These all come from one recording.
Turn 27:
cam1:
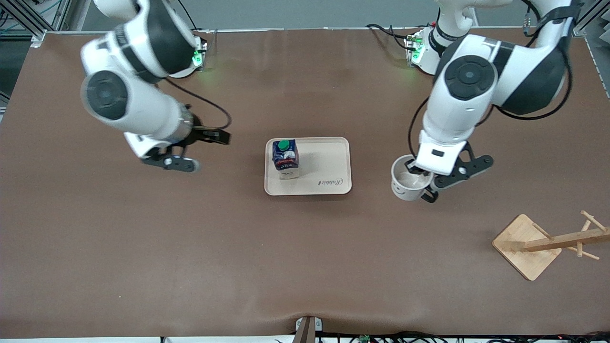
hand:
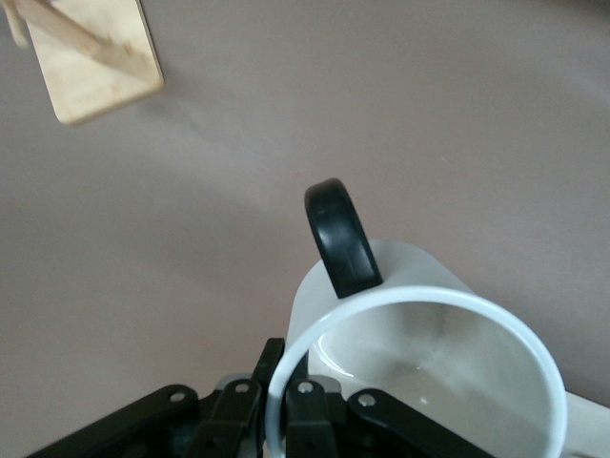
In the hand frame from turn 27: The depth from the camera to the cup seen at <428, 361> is 18.8 centimeters.
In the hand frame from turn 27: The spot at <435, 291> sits 10.9 centimeters from the camera.
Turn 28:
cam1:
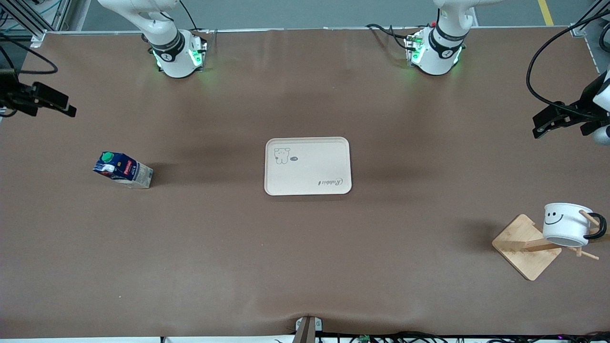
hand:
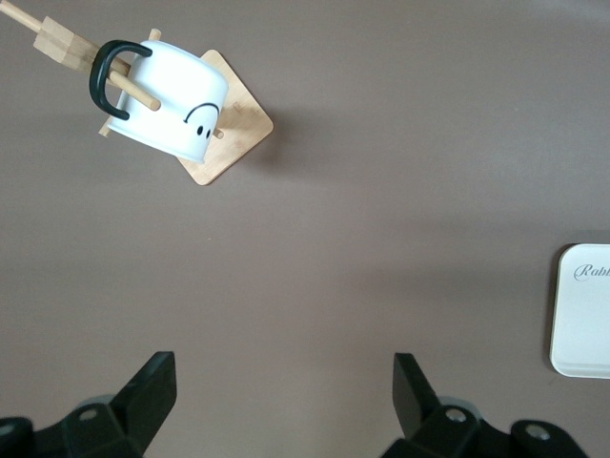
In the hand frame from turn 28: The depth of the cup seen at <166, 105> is 30.5 centimeters.
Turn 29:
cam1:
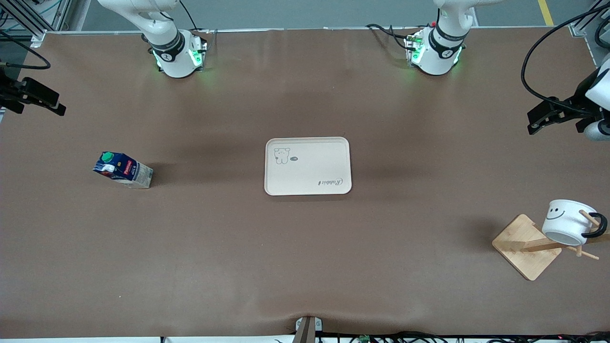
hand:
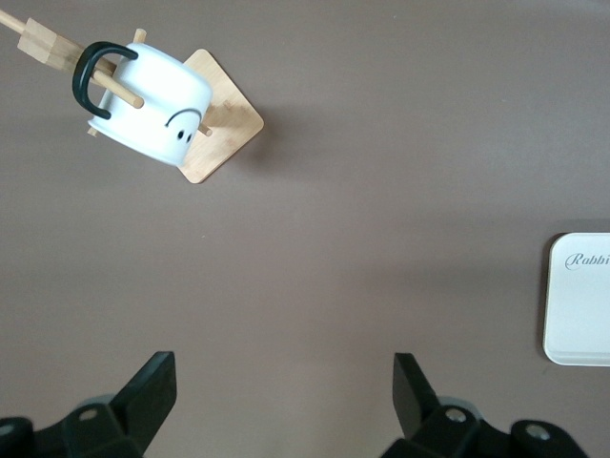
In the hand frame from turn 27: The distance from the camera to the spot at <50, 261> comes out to 52.6 centimeters.
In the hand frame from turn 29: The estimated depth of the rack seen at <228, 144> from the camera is 60.5 centimeters.
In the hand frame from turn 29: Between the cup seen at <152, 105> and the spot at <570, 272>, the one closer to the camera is the cup seen at <152, 105>.
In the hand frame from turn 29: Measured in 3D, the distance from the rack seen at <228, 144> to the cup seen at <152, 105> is 30.4 centimeters.
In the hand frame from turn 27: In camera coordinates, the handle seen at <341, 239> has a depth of 11.6 centimeters.
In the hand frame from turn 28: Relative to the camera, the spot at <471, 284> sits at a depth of 60.6 centimeters.
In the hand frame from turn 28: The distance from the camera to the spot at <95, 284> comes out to 66.4 centimeters.
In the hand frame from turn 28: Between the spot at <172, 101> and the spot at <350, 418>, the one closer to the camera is the spot at <172, 101>.
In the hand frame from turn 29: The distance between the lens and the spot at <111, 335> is 68.1 centimeters.
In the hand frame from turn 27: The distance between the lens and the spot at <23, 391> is 53.8 centimeters.
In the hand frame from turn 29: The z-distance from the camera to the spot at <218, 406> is 68.1 centimeters.
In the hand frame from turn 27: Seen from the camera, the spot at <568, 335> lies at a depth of 43.4 centimeters.
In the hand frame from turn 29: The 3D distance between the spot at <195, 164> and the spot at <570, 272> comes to 63.8 centimeters.
